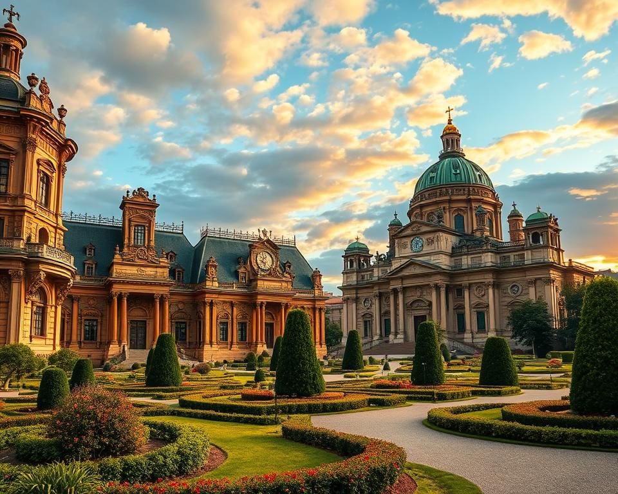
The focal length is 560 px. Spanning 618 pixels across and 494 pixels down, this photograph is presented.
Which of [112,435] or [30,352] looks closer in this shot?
[112,435]

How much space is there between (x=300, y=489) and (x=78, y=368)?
17.4 meters

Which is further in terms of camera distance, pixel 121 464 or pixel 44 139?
pixel 44 139

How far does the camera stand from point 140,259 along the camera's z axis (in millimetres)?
56000

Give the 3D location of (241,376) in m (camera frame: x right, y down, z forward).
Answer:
(-4.96, 9.48, 40.69)

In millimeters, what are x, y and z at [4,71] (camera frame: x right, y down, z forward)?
(-22089, -12759, 40344)

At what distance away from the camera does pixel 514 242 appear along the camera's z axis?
249 feet

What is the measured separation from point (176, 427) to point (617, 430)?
35.5 feet

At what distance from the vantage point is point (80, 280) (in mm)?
54906

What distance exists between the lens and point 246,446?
14.1 m

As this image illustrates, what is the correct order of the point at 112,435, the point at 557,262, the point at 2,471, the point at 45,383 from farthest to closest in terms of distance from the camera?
the point at 557,262 → the point at 45,383 → the point at 112,435 → the point at 2,471

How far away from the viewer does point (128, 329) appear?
5591cm

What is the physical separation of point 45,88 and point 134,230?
19.1 m

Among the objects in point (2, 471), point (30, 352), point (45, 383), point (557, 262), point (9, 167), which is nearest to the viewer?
point (2, 471)

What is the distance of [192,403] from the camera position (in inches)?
859

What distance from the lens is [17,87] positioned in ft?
129

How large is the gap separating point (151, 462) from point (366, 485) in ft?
14.1

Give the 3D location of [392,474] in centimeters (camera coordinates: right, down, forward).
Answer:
(149, 407, 996)

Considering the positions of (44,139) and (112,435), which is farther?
(44,139)

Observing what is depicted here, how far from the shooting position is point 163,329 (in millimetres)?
56156

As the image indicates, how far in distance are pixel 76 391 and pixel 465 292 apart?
65398mm

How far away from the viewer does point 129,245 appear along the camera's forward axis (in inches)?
2215

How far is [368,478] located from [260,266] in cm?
5606
